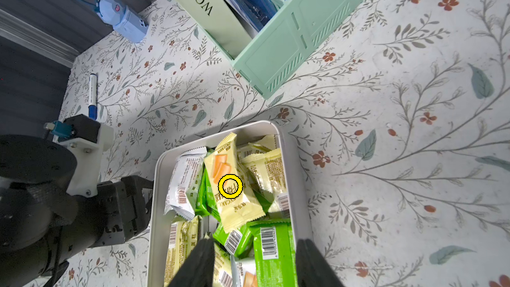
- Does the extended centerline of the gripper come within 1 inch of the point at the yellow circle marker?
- No
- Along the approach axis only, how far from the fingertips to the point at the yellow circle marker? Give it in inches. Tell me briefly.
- Close to 4.2 inches.
